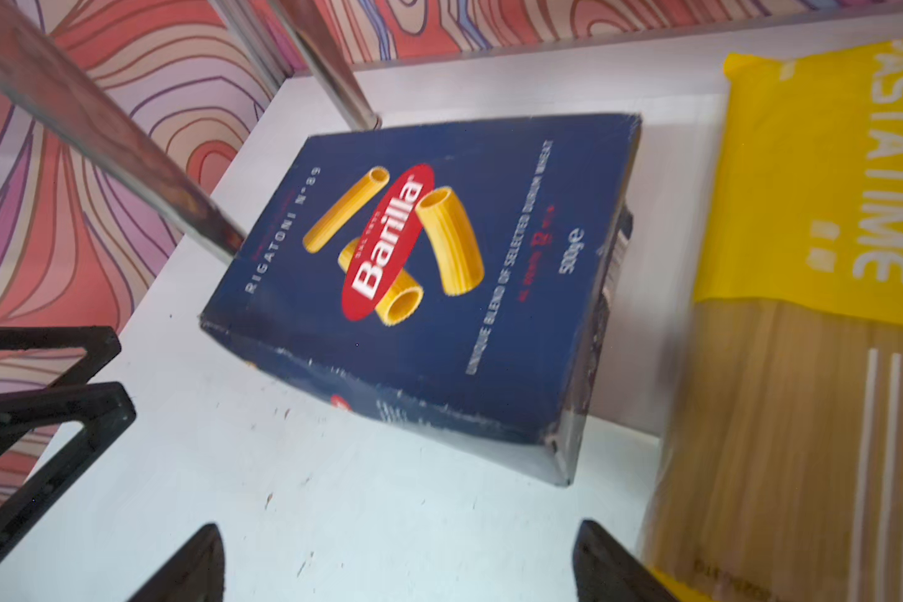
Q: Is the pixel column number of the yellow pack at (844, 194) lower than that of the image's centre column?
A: no
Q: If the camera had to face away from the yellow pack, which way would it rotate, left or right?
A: left
